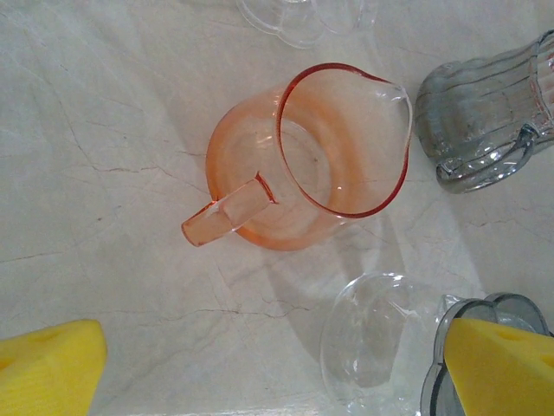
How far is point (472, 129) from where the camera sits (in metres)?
0.246

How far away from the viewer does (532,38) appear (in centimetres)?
38.4

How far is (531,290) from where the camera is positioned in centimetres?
33.0

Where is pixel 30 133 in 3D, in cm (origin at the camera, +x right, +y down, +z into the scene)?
(-13.2, -4.1, 18.3)

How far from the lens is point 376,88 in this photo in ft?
0.586

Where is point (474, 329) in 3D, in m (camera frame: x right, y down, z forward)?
(0.049, 0.029, 0.081)

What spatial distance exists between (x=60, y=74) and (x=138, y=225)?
0.097m

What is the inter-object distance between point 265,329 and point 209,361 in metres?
0.040

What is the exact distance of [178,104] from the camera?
0.712ft

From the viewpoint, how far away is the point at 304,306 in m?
0.234

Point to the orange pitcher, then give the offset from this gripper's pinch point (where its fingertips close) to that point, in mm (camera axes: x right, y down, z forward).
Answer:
(312, 155), offset (29, -75, 159)

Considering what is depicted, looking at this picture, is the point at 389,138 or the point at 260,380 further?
the point at 260,380

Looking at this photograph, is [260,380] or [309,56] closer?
[260,380]

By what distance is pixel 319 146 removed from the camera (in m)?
0.254

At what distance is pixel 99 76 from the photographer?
200mm

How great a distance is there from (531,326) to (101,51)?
283mm

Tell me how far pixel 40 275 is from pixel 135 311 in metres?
0.053

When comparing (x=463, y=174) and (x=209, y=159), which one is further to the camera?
(x=463, y=174)
